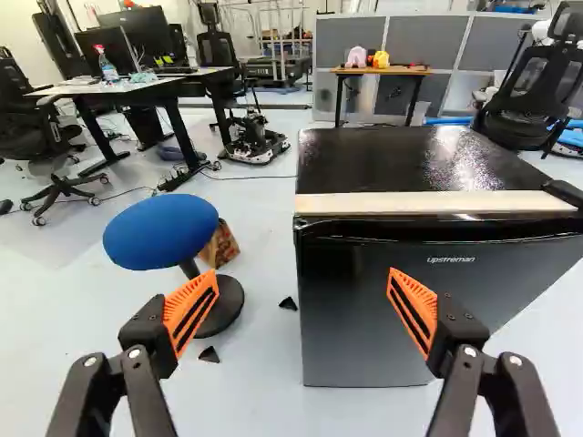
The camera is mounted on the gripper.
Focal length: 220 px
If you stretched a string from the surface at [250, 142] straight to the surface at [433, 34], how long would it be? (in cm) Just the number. 221.2
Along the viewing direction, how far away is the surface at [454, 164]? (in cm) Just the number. 41.5
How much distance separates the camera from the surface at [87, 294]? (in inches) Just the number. 44.0
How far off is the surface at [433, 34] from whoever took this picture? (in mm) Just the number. 2203
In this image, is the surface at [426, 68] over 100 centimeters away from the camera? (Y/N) Y.
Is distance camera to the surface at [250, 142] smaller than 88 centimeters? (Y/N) N.
